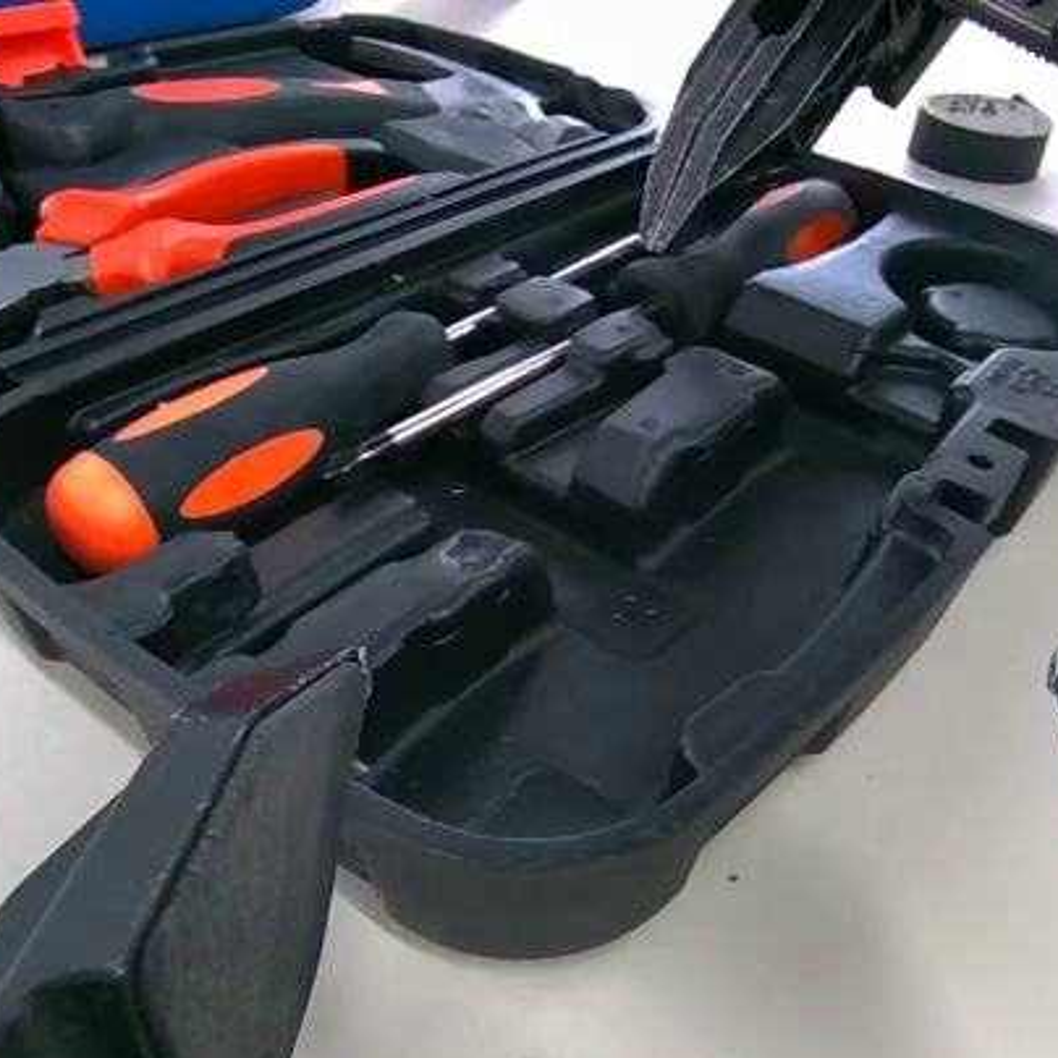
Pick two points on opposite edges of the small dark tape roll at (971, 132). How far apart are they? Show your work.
Real size ≈ 5.0 cm
Edges: (914, 119), (1044, 149)
Apparent size = sqrt((1044 - 914)^2 + (149 - 119)^2) = 133 px
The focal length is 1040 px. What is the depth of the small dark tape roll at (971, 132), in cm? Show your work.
Distance from the camera = focal length * real size / apparent size = 1040 * 5.0 / 133 = 39.1 cm
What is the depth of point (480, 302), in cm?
23.4
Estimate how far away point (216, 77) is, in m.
0.313
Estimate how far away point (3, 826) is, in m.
0.149
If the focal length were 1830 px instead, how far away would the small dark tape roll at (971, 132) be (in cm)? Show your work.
Distance from the camera = focal length * real size / apparent size = 1830 * 5.0 / 133 = 68.8 cm
